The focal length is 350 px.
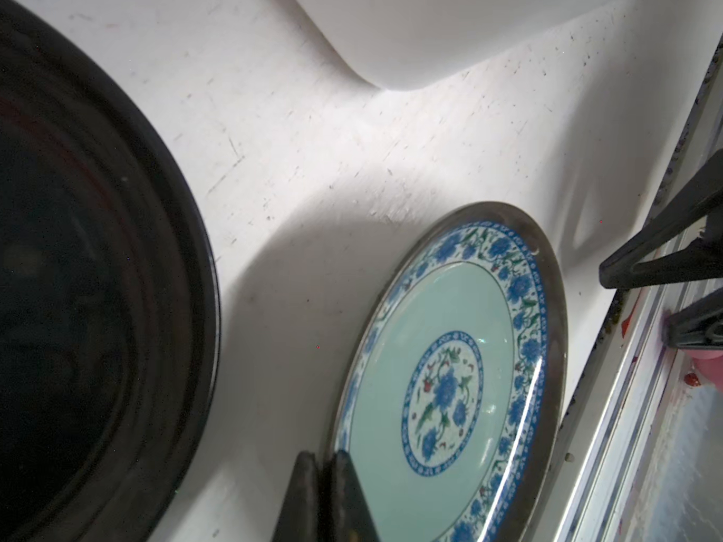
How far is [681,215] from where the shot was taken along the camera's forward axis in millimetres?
191

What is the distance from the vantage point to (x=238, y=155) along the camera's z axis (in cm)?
10.8

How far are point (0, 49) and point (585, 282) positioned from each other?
0.885 feet

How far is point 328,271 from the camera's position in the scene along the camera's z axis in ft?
0.417

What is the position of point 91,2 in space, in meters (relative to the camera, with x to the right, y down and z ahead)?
(-0.072, -0.067, 0.086)

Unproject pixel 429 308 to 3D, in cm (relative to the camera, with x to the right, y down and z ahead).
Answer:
(2.7, 1.4, 15.1)

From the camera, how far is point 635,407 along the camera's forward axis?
0.867 feet

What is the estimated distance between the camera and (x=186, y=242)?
0.087 metres

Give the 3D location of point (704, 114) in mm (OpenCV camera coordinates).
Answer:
(295, -128, 345)

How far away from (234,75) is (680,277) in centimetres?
24.1

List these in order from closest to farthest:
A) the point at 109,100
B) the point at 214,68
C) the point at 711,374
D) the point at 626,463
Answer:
the point at 109,100 < the point at 214,68 < the point at 626,463 < the point at 711,374

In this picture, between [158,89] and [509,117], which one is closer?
[158,89]

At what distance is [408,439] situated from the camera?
149 mm

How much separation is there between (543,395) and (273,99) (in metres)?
0.178

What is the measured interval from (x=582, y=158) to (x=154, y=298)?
0.237 meters

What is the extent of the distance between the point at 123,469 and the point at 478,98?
18.6 centimetres

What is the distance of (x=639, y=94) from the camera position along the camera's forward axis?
26.3 centimetres

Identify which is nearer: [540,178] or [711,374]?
[540,178]

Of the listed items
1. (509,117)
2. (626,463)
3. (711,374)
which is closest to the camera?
(509,117)

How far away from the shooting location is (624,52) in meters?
0.250

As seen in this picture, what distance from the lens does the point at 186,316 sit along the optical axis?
8.9 cm
